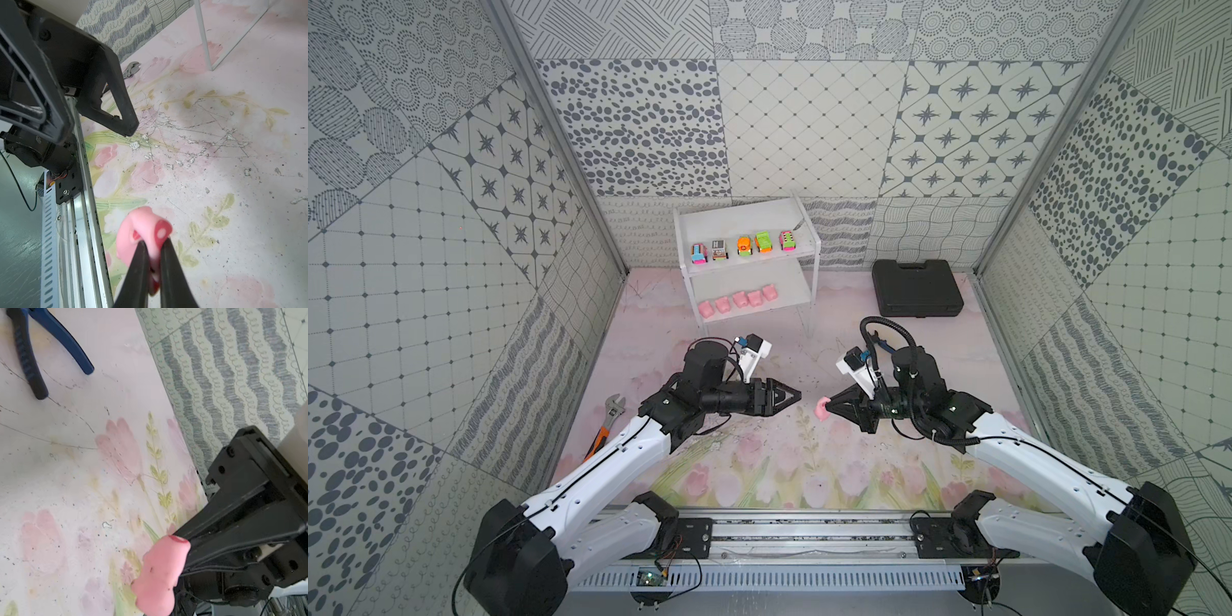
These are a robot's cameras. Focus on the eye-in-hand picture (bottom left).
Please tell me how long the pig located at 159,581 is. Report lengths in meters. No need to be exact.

0.04 m

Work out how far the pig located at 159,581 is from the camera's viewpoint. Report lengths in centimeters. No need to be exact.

15 cm

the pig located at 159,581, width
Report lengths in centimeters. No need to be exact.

2 cm

